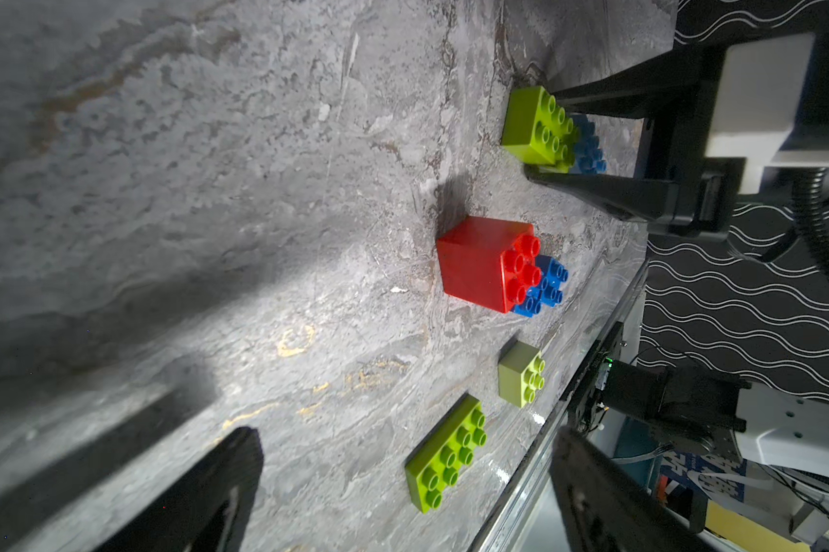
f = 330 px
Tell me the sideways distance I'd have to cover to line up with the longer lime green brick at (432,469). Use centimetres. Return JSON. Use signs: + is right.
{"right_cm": 1.4}
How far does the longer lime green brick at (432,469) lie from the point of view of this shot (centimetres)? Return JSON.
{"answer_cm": 18.9}
